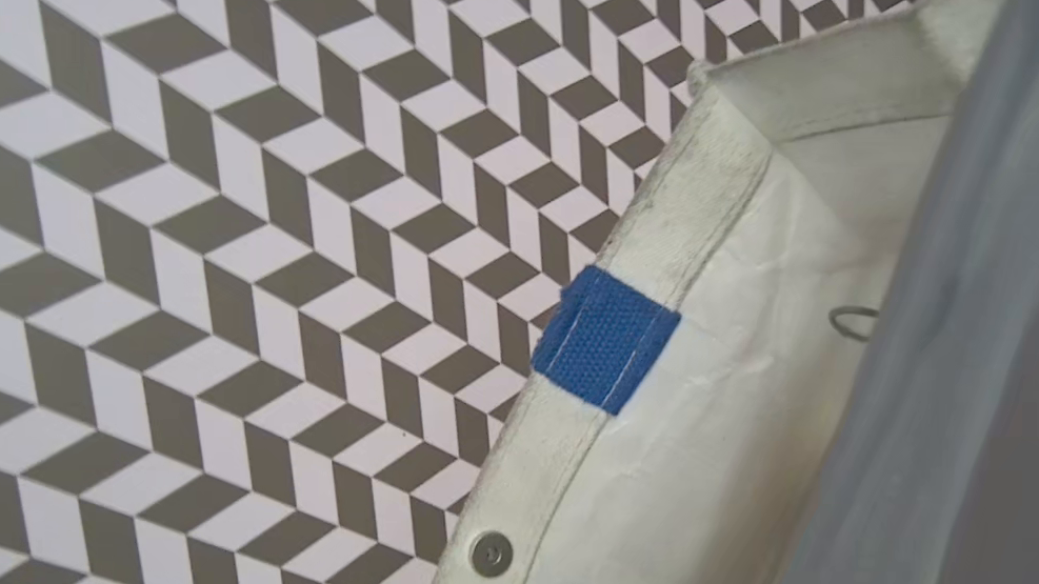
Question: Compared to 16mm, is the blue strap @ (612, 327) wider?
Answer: Yep.

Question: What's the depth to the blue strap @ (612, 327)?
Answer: Approx. 0.227m.

